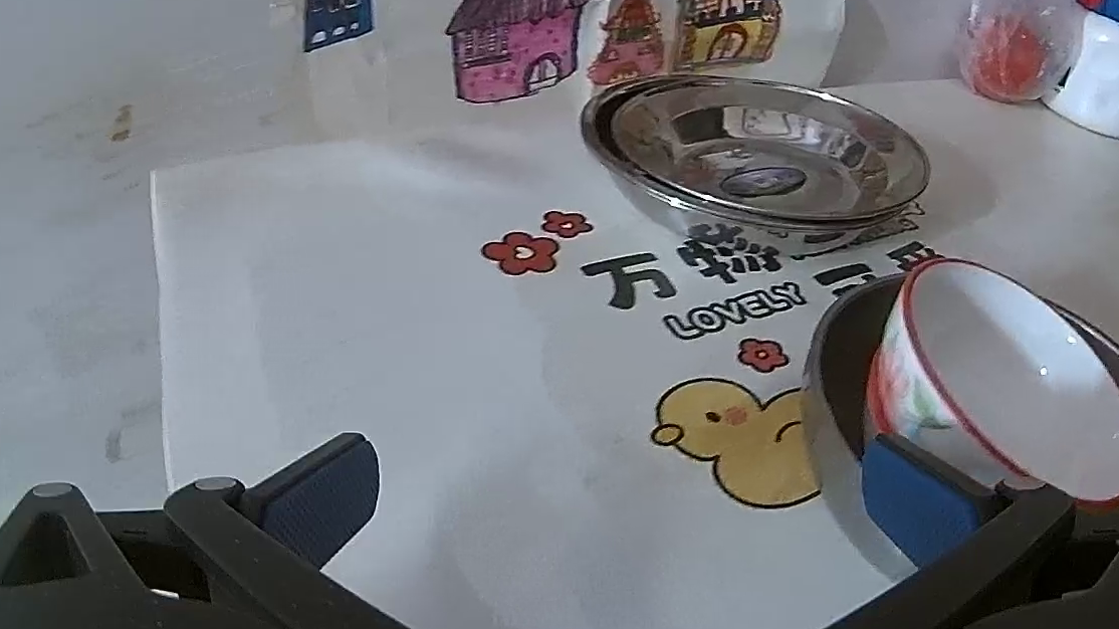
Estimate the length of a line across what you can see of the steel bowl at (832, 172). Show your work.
Real size: about 15.8 cm
Edge pixels: (582, 131), (919, 193)
Size in pixels = sqrt((919 - 582)^2 + (193 - 131)^2) = 343 px
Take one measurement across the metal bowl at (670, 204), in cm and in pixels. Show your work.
Real size: about 15.8 cm
Edge pixels: (582, 132), (919, 192)
Size in pixels = sqrt((919 - 582)^2 + (192 - 132)^2) = 342 px
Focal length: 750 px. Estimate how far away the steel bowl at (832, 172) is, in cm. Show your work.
Distance = focal length * real size / size in pixels = 750 * 15.8 / 343 = 34.5 cm
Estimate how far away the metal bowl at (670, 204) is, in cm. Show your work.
Distance = focal length * real size / size in pixels = 750 * 15.8 / 342 = 34.6 cm
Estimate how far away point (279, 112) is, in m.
0.348
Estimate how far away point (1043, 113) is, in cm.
55.5
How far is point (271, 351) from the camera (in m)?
0.241
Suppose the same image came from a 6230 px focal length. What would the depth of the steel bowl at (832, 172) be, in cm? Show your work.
Distance = focal length * real size / size in pixels = 6230 * 15.8 / 343 = 287.0 cm
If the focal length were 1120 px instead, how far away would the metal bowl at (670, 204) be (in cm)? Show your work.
Distance = focal length * real size / size in pixels = 1120 * 15.8 / 342 = 51.7 cm
